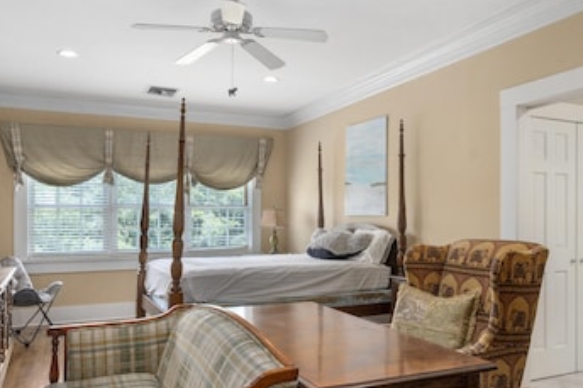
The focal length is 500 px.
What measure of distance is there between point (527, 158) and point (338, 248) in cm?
189

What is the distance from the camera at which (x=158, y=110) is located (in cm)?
638

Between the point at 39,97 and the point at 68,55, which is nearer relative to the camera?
the point at 68,55

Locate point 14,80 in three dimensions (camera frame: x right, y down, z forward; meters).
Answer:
(-2.91, -1.18, 5.25)

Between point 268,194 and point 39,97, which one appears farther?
point 268,194

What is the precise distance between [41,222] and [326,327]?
16.1 ft

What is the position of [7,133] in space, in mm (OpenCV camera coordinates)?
(-3211, -679, 5619)

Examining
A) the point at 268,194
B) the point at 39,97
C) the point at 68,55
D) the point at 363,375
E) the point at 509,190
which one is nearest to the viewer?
the point at 363,375

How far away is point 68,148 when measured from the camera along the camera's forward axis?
5859 millimetres

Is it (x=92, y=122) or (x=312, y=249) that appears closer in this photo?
(x=312, y=249)

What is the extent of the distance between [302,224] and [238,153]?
51.2 inches

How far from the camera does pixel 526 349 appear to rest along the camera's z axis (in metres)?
2.35

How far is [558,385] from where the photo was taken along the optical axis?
365cm

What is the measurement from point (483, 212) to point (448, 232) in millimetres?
406

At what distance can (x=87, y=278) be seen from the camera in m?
5.96

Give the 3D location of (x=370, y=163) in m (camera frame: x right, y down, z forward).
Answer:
(0.81, -0.31, 5.18)

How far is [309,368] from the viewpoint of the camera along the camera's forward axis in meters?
1.60

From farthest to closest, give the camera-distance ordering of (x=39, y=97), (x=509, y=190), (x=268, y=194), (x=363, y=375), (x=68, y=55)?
(x=268, y=194), (x=39, y=97), (x=68, y=55), (x=509, y=190), (x=363, y=375)

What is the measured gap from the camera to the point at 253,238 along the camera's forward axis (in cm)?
697

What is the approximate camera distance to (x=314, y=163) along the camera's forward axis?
6.36 metres

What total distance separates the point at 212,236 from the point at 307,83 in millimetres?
2563

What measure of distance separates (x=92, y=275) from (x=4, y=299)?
2.47 m

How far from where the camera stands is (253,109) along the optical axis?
658cm
